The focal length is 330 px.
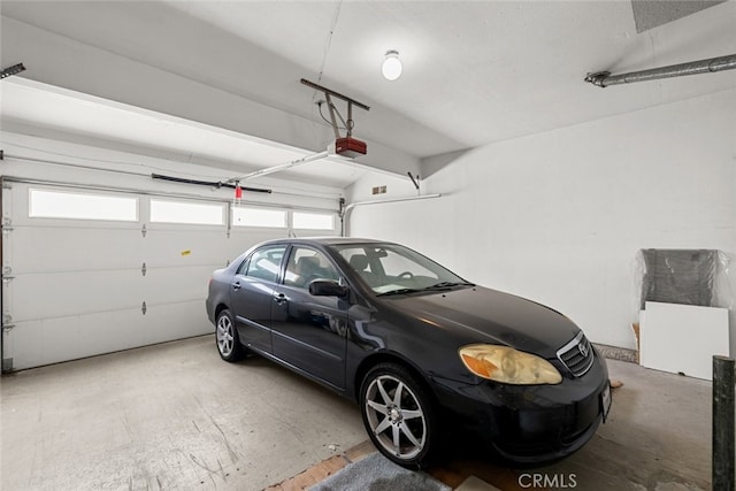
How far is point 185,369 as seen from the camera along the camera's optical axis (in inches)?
130

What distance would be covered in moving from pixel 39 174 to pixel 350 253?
3.51 meters

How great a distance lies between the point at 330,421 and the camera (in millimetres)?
2293

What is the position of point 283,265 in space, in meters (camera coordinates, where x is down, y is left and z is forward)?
(0.17, 0.73, 2.82)

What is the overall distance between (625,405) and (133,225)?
5353mm

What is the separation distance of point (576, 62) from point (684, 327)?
107 inches

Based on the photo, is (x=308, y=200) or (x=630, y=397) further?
(x=308, y=200)

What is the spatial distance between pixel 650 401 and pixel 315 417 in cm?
264

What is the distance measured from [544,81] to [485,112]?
75 cm

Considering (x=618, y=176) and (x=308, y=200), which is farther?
(x=308, y=200)

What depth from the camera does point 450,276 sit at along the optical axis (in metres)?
2.76

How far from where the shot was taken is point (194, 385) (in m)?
2.90

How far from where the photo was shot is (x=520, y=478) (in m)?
1.71

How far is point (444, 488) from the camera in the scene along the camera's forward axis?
64.0 inches

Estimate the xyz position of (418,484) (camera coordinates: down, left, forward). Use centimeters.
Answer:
(121, -25, 165)

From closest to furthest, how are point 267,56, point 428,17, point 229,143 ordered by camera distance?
point 428,17, point 267,56, point 229,143

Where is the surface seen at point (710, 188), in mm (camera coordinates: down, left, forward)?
(-556, -3310, 3154)

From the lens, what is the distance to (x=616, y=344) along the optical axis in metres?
3.68

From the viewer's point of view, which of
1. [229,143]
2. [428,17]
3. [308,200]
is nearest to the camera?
[428,17]

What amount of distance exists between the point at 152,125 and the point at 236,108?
131 cm

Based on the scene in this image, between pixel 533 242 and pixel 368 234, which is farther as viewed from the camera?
pixel 368 234

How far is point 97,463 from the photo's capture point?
189cm

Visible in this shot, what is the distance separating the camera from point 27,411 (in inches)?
98.9
